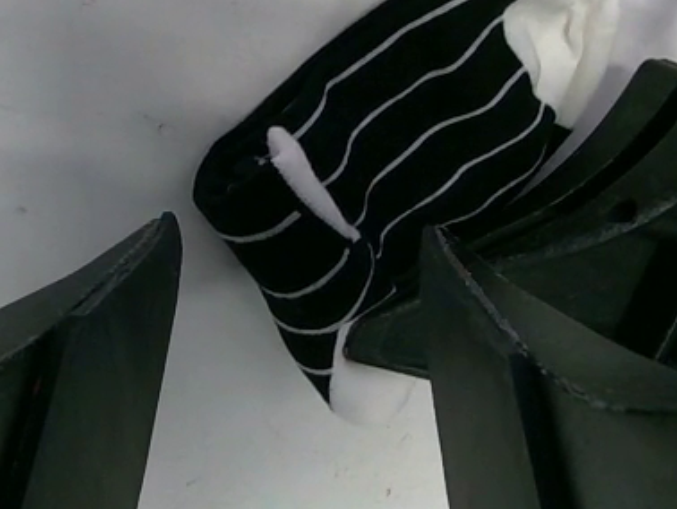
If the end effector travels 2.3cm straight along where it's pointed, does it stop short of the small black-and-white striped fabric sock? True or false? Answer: True
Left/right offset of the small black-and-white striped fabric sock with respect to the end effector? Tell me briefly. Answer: Close to 3cm right.
